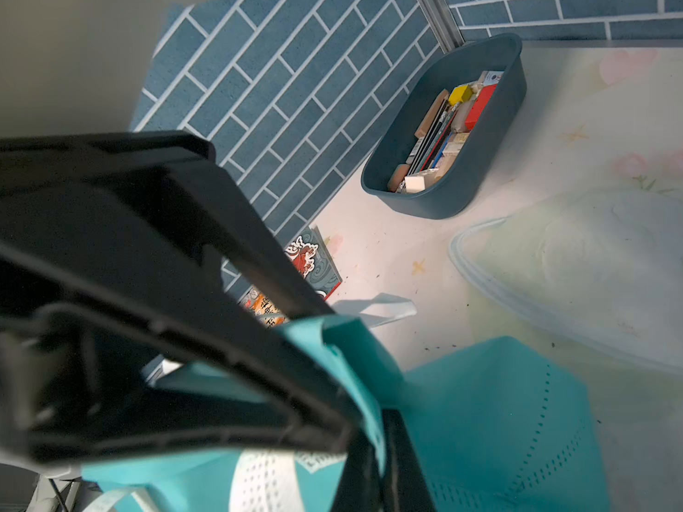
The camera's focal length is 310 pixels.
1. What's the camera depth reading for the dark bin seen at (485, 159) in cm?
Around 38.5 centimeters.
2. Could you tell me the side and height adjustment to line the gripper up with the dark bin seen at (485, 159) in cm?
Right: 13.7 centimeters and up: 0.4 centimeters.
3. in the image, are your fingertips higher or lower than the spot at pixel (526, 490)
Higher.
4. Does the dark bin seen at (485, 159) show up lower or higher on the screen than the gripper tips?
Higher.
